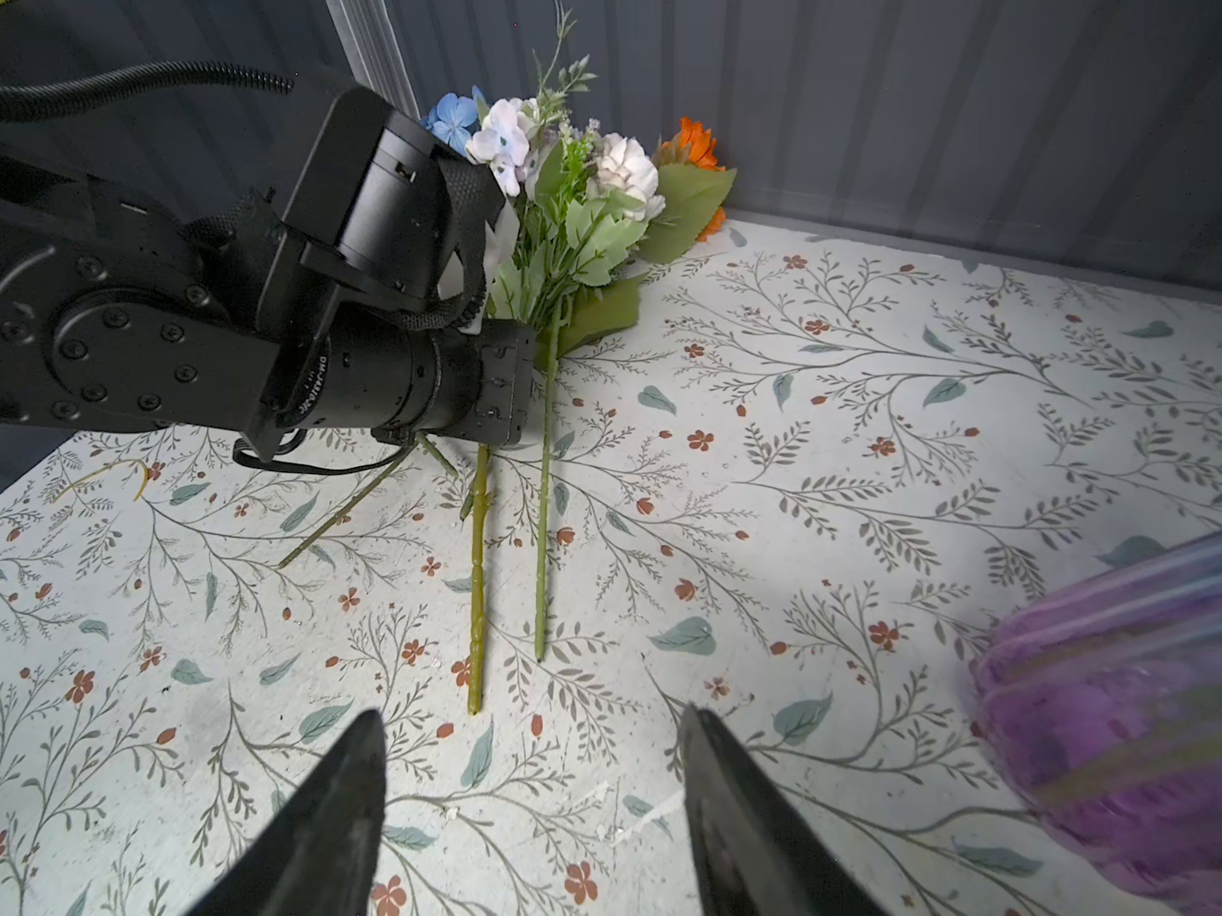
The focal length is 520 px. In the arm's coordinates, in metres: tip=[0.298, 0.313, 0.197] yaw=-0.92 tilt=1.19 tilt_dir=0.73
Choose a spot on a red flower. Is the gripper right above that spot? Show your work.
Red flower: pixel (577, 885)
Where the gripper would land: (606, 848)
Error right in the image ≈ -0.013 m
Error up in the image ≈ -0.011 m
Image right, in the arm's axes = (cos(yaw), sin(yaw)) = (cos(-0.92), sin(-0.92)) = (0.606, -0.796)
Image up, in the arm's axes = (-sin(yaw), cos(yaw)) = (0.796, 0.606)
Move = error right · image right + error up · image up = -0.013 · (0.606, -0.796) + (-0.011) · (0.796, 0.606) = (-0.017, 0.004) m
Goal = tip + move = (0.298, 0.313) + (-0.017, 0.004) = (0.281, 0.317) m
Distance to move = √((-0.017)² + 0.004²) = 0.017 m
Lined up (within 0.02 m)? 0.017 < 0.02, so yes
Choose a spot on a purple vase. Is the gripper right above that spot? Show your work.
Purple vase: pixel (1142, 680)
Where the gripper would land: (606, 848)
Error right in the image ≈ 0.190 m
Error up in the image ≈ 0.033 m
Image right, in the arm's axes = (cos(yaw), sin(yaw)) = (cos(-0.92), sin(-0.92)) = (0.606, -0.796)
Image up, in the arm's axes = (-sin(yaw), cos(yaw)) = (0.796, 0.606)
Move = error right · image right + error up · image up = 0.190 · (0.606, -0.796) + 0.033 · (0.796, 0.606) = (0.141, -0.131) m
Goal = tip + move = (0.298, 0.313) + (0.141, -0.131) = (0.439, 0.182) m
Distance to move = √(0.141² + (-0.131)²) = 0.192 m
Lined up (within 0.02 m)? 0.192 ≥ 0.02, so no
